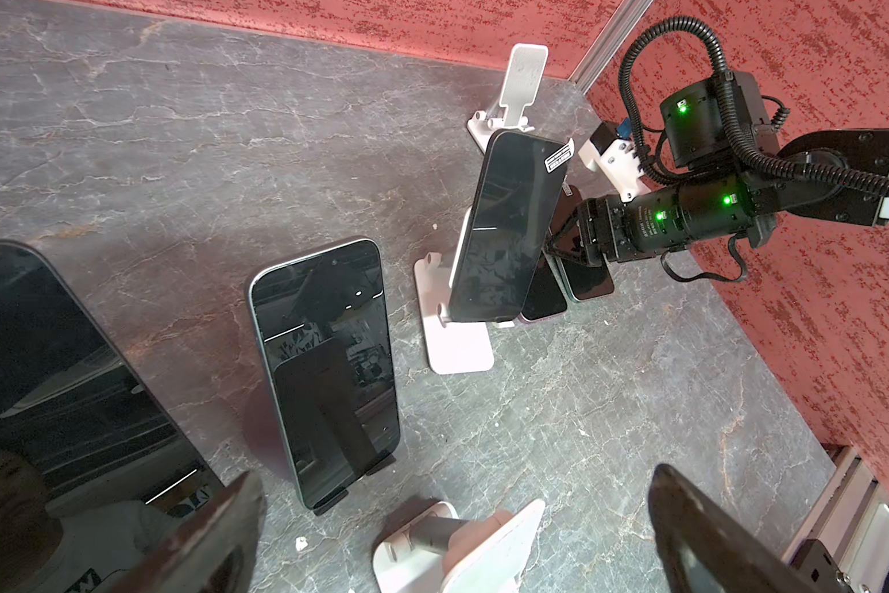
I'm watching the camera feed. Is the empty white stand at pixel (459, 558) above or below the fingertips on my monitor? Below.
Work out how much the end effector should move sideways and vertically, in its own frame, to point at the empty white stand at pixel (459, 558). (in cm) 0.1cm to the right, then 10.2cm down.
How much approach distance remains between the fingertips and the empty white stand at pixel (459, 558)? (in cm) Around 3.9cm.
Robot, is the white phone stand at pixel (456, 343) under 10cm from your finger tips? No.
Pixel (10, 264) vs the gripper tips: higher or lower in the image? Higher.
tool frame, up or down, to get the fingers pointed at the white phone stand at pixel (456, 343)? Down.
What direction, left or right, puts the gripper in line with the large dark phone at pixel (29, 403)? Left.
